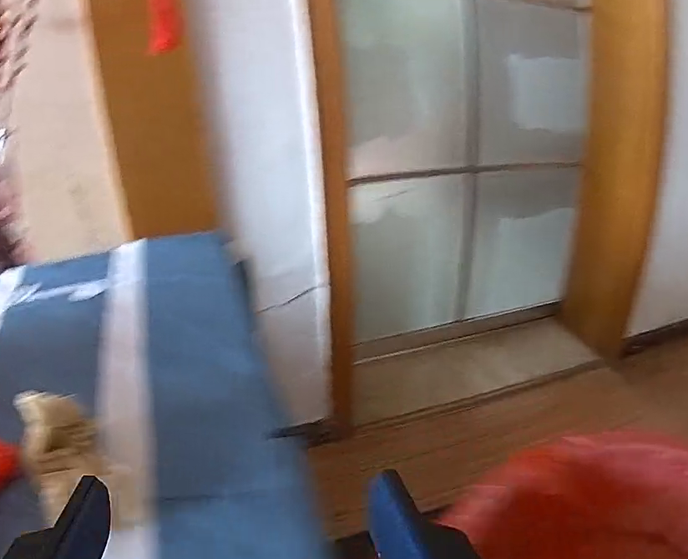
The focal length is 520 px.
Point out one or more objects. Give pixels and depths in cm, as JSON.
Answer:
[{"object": "tan wad", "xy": [58, 444], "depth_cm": 21.9}]

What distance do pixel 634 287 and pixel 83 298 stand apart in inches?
59.27

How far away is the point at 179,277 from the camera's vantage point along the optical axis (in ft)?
1.435

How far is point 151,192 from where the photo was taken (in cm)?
84.8

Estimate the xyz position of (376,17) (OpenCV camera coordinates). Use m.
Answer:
(0.105, -0.641, 1.149)

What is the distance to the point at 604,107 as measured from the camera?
53.03 inches

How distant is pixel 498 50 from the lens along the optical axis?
50.55 inches

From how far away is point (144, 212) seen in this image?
0.859 metres

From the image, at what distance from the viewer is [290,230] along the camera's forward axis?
99.2 cm

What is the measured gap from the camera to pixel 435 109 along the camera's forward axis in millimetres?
1306

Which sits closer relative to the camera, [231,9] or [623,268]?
[231,9]

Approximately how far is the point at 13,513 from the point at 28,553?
190 mm

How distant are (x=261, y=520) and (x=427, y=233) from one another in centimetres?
130.2

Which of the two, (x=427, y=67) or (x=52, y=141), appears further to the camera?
(x=427, y=67)

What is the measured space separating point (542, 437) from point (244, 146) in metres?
1.041

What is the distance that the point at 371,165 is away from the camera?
131.7cm

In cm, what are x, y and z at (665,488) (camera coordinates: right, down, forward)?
(21.2, 11.8, 26.2)

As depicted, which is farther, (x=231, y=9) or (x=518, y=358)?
(x=518, y=358)
